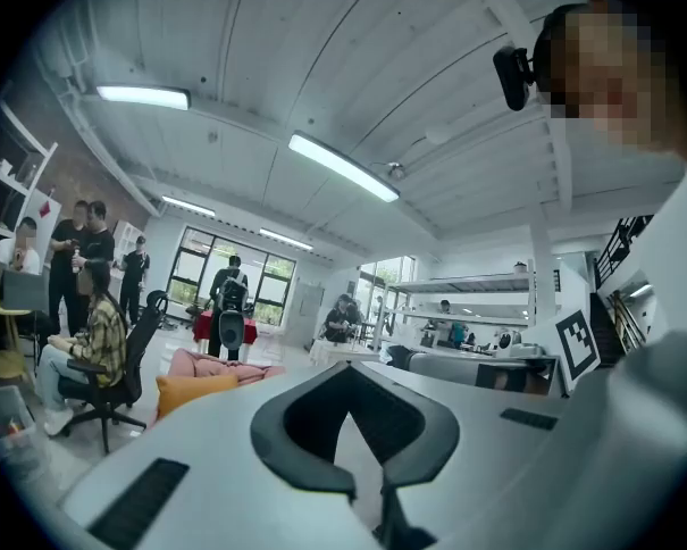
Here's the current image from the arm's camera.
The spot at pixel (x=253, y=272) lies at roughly 487cm from the camera.
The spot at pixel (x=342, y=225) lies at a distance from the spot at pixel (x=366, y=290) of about 359cm.
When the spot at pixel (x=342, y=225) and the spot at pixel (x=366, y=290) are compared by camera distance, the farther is the spot at pixel (x=366, y=290).
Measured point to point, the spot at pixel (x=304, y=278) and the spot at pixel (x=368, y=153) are 438cm apart.
